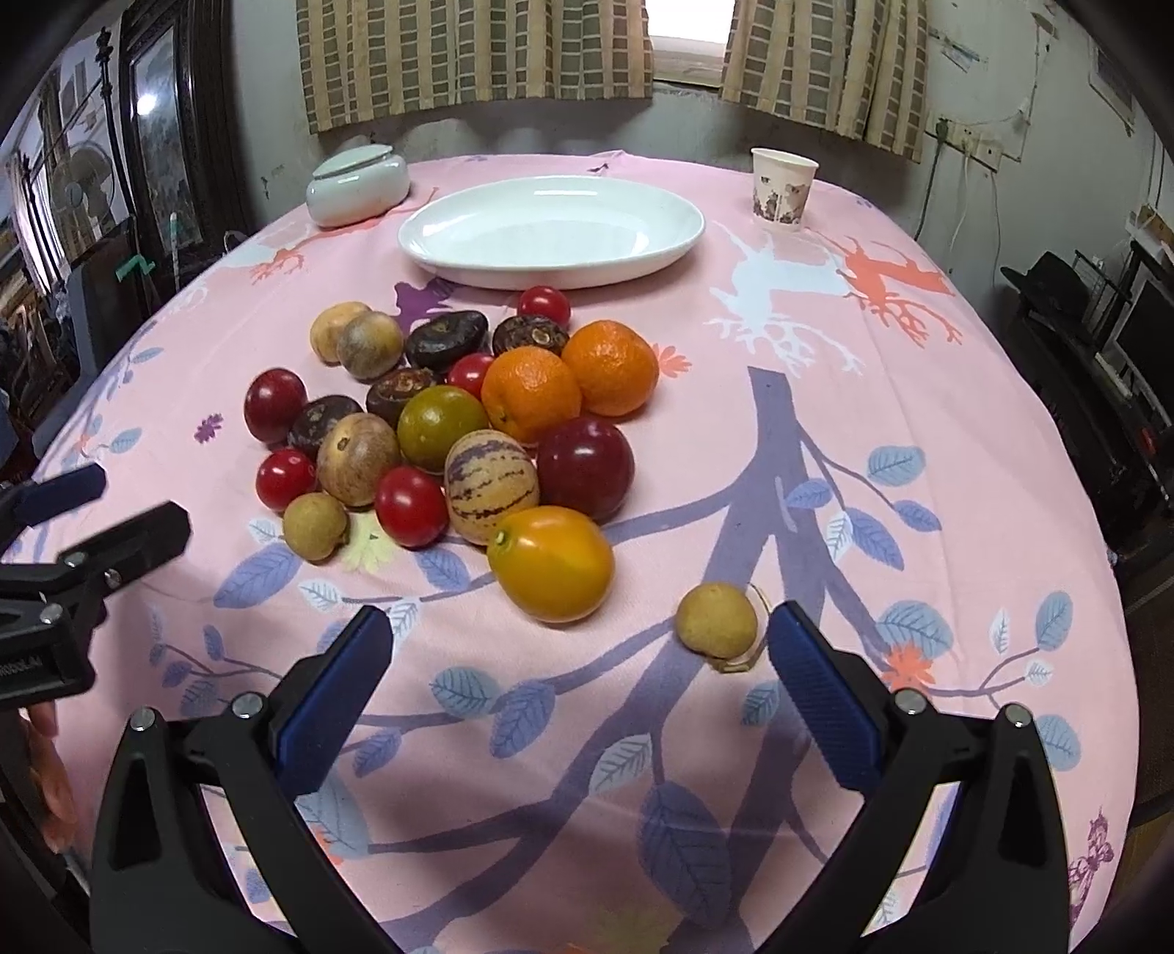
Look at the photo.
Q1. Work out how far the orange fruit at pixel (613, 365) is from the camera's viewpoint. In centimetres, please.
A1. Approx. 19.5 cm

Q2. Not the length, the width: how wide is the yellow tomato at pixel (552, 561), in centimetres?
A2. Approx. 3.6 cm

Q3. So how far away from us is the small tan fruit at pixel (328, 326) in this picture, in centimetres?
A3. Approx. 23.9 cm

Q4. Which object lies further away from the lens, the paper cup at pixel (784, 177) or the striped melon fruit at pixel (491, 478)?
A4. The paper cup

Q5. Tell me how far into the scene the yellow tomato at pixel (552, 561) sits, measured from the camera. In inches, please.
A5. Approx. 5.3 in

